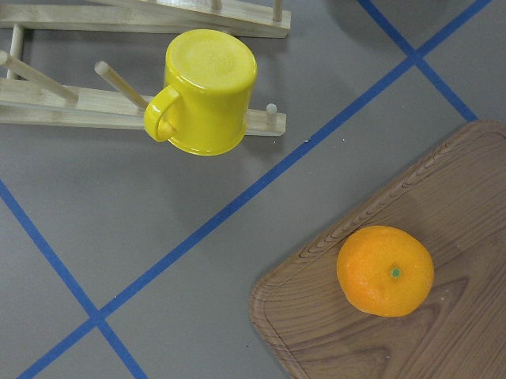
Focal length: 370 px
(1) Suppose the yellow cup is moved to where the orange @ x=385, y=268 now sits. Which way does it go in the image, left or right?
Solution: right
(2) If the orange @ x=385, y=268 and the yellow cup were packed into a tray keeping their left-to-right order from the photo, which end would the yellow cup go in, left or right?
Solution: left
